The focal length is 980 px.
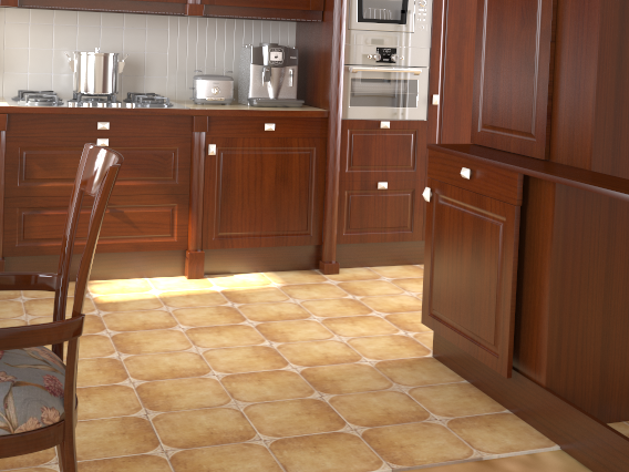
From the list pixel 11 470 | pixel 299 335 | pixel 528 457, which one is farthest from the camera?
pixel 299 335

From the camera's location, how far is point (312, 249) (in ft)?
16.4

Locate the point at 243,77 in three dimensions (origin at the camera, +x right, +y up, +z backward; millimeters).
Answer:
(-373, 821, -5045)

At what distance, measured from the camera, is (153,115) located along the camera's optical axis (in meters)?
4.58

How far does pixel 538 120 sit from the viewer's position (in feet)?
10.4

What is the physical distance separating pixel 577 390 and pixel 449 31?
2.45m

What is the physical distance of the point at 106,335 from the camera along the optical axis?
3.87m

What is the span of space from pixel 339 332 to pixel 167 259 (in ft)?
3.75

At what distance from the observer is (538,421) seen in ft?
10.1

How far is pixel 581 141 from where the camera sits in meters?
2.99

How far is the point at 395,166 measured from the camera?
5.06 meters

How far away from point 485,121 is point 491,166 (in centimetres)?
40

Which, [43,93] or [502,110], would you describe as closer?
[502,110]

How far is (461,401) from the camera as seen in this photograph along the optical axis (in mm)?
3299

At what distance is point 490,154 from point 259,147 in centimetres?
174

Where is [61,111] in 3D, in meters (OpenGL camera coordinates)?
(-1.13, 0.56, -4.40)

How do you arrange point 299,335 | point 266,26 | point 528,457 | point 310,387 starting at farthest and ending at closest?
point 266,26, point 299,335, point 310,387, point 528,457

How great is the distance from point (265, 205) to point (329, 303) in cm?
69

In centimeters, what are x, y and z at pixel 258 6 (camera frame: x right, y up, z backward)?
(-28, 113, -476)

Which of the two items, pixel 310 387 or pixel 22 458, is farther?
pixel 310 387

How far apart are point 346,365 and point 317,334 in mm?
378

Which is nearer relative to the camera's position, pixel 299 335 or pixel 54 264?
pixel 299 335

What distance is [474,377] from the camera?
3.44 m
